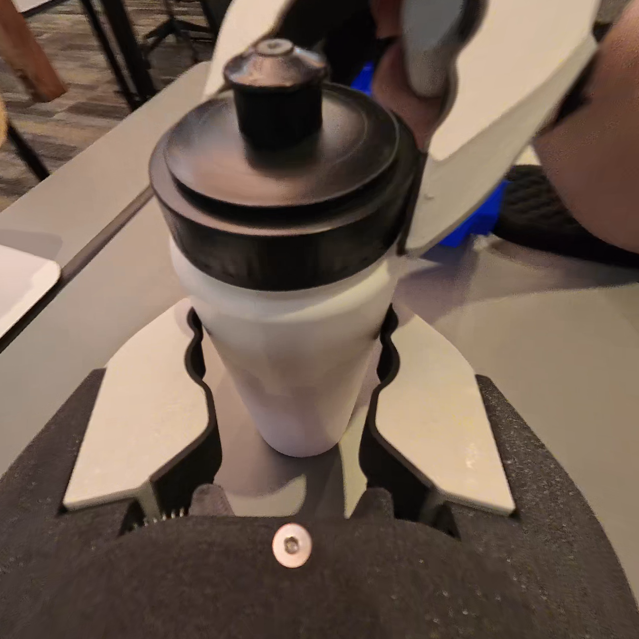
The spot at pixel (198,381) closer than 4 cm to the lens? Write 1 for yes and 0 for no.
0
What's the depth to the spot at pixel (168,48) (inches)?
103.1 in.
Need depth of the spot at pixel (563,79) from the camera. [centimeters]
7.3 cm.
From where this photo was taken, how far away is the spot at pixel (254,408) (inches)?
5.7 in.
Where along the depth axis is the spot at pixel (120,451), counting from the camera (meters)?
0.063 m.
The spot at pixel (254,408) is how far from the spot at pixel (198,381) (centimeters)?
6.6 cm.
